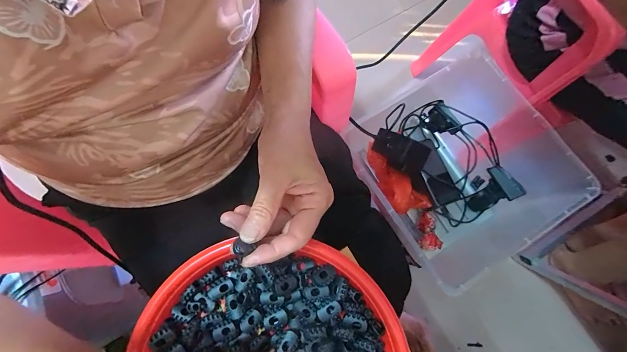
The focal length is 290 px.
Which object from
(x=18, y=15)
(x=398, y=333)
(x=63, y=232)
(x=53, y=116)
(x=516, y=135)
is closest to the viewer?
(x=18, y=15)

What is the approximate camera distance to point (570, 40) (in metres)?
0.417

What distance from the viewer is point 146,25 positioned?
0.642 ft

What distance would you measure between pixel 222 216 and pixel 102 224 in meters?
0.270

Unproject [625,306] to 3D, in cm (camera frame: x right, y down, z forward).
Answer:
(57.9, 24.2, 54.1)

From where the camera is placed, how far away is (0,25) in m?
0.146

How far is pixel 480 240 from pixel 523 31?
380 millimetres

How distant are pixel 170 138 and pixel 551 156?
579 millimetres

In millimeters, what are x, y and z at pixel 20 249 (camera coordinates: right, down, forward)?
(-339, 85, 337)

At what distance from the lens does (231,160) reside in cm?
36.7

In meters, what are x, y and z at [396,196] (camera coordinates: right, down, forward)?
(0.152, 0.038, 0.533)

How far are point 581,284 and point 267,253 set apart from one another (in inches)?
29.38

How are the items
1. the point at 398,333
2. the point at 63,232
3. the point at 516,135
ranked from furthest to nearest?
1. the point at 516,135
2. the point at 63,232
3. the point at 398,333

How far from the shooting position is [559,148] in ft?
1.564

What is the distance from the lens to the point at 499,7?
577 mm

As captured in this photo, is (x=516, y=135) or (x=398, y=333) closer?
(x=398, y=333)

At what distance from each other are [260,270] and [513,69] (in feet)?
1.913

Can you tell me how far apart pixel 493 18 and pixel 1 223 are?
848 millimetres

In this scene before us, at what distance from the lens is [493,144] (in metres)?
0.571

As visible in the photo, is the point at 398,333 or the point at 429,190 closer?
the point at 398,333

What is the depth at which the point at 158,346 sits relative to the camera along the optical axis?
0.251 m

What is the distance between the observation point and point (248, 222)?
0.222 m

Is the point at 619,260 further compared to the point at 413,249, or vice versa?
the point at 619,260
